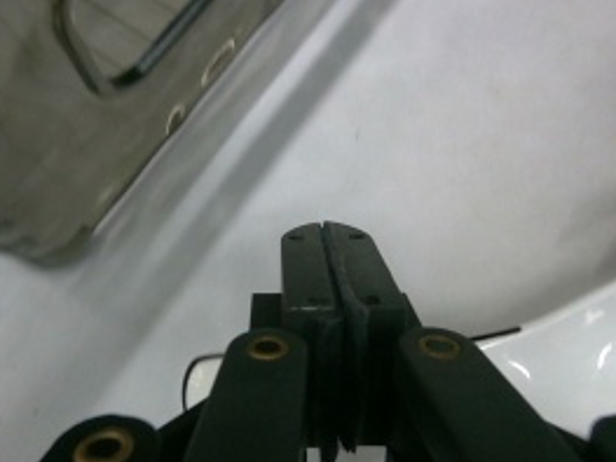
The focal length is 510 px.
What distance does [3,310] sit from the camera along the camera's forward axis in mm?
109

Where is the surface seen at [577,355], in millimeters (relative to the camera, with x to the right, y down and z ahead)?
(54, 25, 105)

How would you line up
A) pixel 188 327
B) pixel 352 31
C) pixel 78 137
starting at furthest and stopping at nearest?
1. pixel 352 31
2. pixel 188 327
3. pixel 78 137

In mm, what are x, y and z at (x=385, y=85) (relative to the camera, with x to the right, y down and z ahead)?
(19, -37, 130)

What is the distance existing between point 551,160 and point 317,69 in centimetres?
6.2

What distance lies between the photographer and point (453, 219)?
122mm

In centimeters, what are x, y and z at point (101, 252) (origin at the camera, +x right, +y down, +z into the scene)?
(-4.7, 0.5, 11.4)

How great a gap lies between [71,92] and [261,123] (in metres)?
0.054

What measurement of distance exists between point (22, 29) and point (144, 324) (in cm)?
6.8

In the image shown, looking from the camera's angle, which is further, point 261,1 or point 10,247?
point 261,1

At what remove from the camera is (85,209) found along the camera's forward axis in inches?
4.12

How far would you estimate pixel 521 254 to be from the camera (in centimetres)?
12.1

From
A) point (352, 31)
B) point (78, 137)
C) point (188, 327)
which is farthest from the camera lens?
point (352, 31)

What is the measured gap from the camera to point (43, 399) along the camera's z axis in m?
0.105

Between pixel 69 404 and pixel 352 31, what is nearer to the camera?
pixel 69 404

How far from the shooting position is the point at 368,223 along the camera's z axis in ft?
0.394

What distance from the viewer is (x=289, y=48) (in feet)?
0.429

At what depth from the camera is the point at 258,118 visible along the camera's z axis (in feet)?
0.411

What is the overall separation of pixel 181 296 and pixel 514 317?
0.075 meters

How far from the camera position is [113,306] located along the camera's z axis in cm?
11.1

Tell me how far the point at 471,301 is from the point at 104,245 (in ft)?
0.279

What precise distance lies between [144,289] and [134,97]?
0.140 ft

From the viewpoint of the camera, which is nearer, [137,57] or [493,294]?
[137,57]
